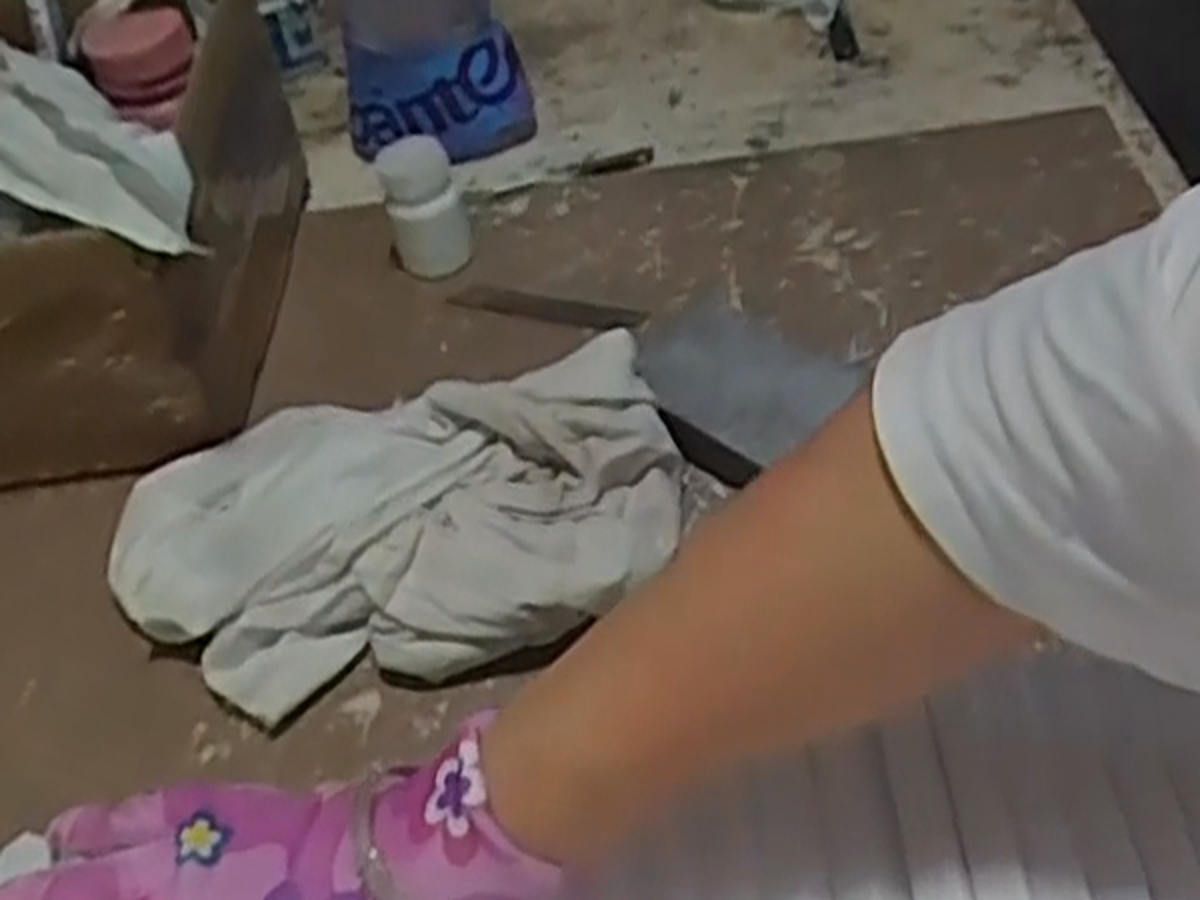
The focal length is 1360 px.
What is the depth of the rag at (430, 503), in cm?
54.1
